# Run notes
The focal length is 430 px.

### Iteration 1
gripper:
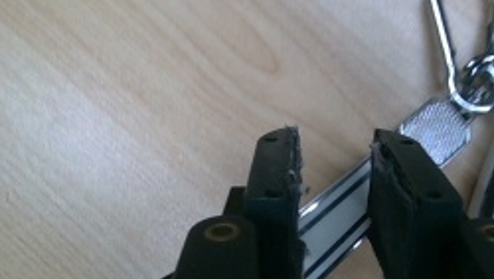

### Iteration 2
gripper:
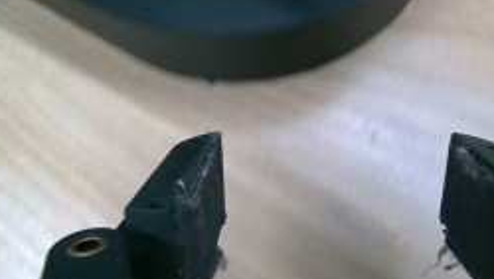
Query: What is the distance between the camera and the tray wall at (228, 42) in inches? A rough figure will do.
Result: 5
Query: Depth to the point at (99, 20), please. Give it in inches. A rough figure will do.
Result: 6
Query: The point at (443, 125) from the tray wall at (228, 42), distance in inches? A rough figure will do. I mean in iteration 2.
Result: 3
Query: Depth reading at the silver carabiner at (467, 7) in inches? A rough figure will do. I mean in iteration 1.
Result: 5
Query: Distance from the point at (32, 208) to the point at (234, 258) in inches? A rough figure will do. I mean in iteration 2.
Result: 3
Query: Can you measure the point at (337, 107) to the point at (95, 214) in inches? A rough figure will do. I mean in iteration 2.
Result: 3
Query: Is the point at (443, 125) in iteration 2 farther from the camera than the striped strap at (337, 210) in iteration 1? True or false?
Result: true
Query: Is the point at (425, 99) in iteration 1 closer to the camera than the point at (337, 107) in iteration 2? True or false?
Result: true
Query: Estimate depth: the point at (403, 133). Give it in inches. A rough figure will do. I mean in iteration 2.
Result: 5
